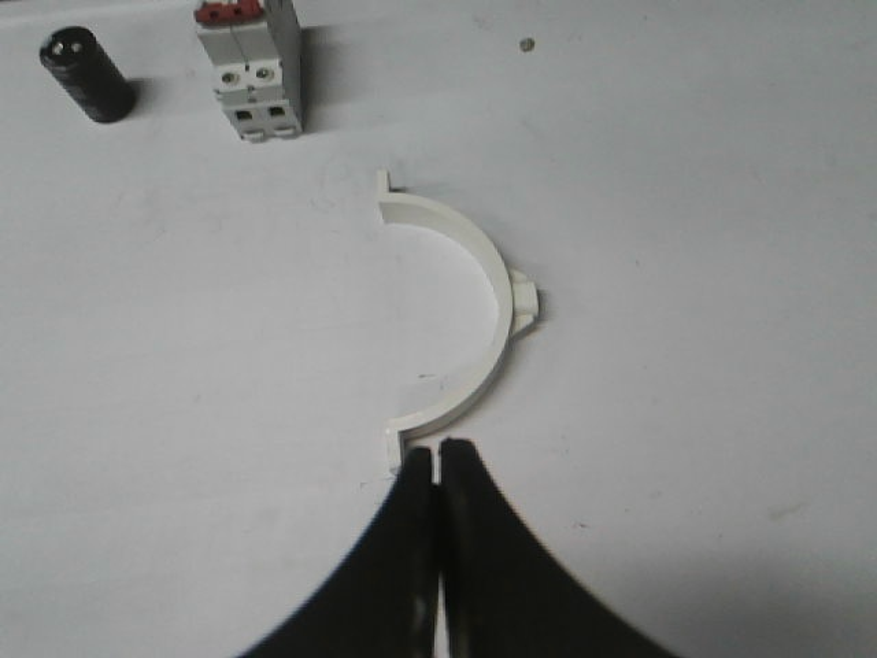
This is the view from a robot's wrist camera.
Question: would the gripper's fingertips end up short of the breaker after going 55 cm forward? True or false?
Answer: False

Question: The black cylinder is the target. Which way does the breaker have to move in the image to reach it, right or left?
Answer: Left

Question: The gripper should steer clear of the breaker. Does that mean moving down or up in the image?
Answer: Down

